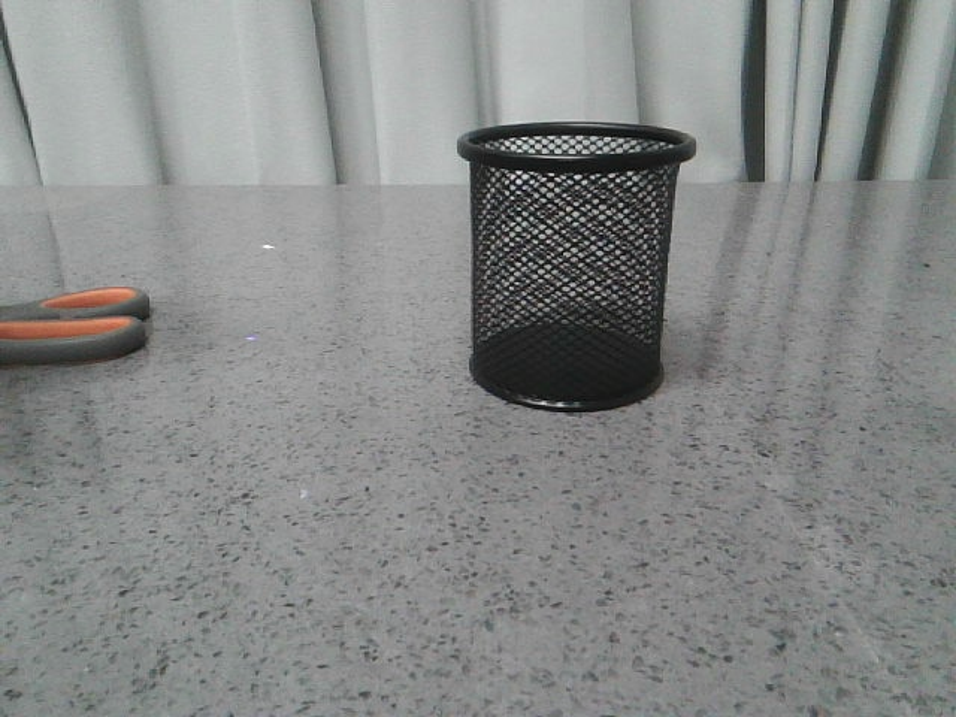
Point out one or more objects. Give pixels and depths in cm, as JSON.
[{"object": "grey-white curtain", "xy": [124, 91], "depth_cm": 64.0}, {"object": "black mesh pen bucket", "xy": [572, 278], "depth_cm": 25.9}]
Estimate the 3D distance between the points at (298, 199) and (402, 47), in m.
0.164
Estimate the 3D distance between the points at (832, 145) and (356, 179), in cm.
45.1
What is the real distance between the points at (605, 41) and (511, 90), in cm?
9.0
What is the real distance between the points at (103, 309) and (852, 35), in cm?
64.8
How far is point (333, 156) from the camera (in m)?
0.702
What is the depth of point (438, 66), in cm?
63.5
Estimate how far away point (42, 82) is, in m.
0.632
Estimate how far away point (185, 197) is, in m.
0.714
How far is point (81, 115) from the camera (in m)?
0.645
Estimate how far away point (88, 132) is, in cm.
65.0
